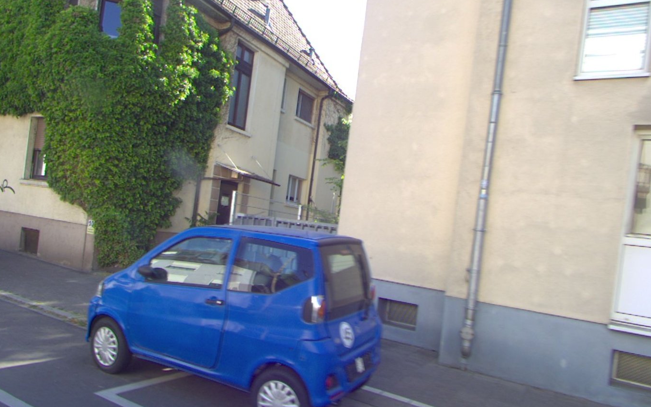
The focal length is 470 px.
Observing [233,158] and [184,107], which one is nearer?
[184,107]

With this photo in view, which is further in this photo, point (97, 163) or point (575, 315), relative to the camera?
point (97, 163)

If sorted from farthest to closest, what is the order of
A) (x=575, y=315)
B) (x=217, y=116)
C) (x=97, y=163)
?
(x=217, y=116), (x=97, y=163), (x=575, y=315)

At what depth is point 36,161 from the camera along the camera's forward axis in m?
11.7

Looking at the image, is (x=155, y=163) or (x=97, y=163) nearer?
(x=97, y=163)

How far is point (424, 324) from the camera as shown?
699cm

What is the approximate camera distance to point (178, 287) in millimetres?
3999

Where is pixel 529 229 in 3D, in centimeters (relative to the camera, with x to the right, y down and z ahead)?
(249, 32, 592)

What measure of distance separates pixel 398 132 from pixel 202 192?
7.30 m

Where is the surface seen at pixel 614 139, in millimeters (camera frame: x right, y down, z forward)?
(3256, -683, 5599)

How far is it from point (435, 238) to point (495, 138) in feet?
5.50

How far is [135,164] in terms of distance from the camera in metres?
10.8

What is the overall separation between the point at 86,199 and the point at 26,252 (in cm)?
284

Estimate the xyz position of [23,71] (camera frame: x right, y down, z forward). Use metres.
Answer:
(-6.66, -2.79, 10.19)

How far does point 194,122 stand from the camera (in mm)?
12163

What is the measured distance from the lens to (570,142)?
5.79 meters

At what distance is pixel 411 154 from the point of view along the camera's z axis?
24.0 ft

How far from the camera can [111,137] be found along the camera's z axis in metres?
10.2

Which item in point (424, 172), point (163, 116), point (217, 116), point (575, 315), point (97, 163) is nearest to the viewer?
point (575, 315)

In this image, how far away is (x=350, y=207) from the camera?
7.73 metres

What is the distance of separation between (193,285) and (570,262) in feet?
14.2

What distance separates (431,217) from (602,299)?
95.3 inches

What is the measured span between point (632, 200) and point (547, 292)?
4.52 ft
